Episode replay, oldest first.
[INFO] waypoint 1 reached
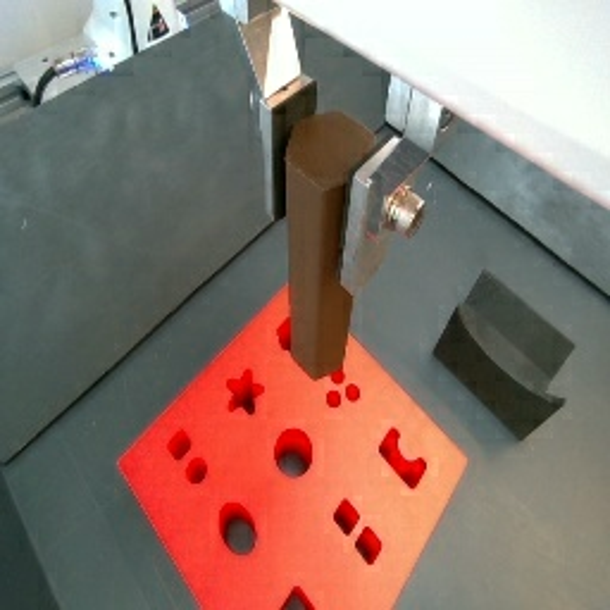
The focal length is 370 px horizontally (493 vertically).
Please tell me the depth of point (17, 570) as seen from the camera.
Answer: 0.303 m
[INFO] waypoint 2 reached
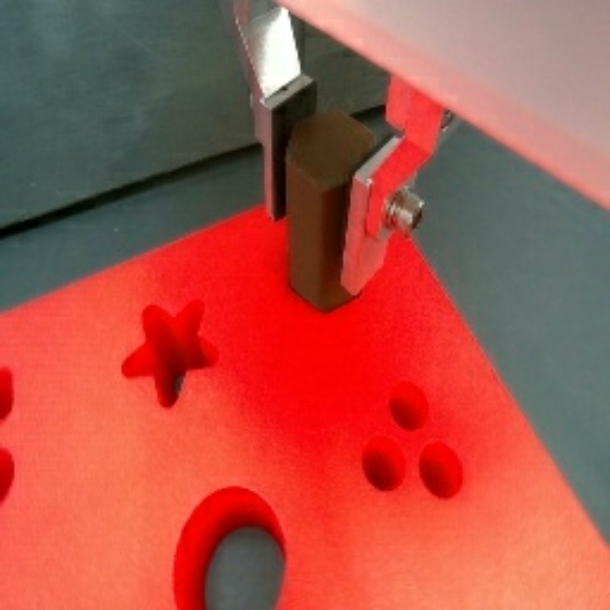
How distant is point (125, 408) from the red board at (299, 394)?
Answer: 0.066 m
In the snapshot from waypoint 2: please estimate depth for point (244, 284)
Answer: 0.166 m
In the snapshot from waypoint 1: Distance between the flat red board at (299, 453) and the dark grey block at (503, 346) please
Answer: 0.273 m
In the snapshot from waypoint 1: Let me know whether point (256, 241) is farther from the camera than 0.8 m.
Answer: No
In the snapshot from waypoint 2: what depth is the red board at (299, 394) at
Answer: 0.143 m
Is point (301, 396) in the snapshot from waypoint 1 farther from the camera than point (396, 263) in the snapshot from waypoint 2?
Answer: Yes
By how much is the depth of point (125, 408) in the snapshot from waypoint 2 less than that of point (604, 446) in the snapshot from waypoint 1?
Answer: 0.275 m
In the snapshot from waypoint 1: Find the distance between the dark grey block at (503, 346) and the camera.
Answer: 0.456 m
